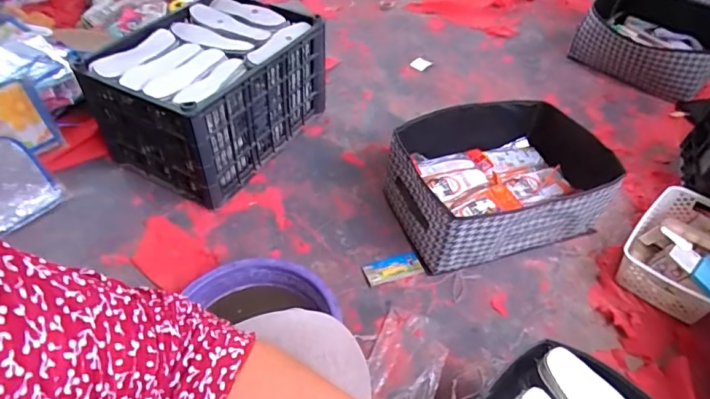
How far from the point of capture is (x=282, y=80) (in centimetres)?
118.8

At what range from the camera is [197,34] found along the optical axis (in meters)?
1.25

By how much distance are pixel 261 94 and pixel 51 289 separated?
3.086 feet

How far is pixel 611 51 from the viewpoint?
158.7 cm

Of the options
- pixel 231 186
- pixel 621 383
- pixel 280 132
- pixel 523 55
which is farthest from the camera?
pixel 523 55

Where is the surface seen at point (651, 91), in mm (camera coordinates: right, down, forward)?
(957, -347, 1547)

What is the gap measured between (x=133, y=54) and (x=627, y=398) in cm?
119.3

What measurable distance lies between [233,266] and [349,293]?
0.792 feet

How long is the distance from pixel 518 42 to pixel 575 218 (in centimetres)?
91.3

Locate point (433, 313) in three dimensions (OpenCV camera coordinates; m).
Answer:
(0.154, 0.224, 0.938)

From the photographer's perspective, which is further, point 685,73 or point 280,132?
point 685,73

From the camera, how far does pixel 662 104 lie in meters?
1.54

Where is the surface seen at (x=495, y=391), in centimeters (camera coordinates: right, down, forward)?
(19.3, 26.5, 66.0)

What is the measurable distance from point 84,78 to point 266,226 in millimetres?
525

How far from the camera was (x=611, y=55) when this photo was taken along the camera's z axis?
62.67 inches

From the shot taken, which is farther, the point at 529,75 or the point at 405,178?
the point at 529,75

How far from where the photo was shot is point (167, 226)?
1115 mm

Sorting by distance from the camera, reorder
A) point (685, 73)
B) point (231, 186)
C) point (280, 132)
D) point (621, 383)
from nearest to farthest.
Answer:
1. point (621, 383)
2. point (231, 186)
3. point (280, 132)
4. point (685, 73)

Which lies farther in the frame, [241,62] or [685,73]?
[685,73]

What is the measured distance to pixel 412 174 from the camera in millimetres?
1014

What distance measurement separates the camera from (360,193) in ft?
3.88

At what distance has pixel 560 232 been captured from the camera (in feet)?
3.41

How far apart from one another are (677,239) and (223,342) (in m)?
1.00
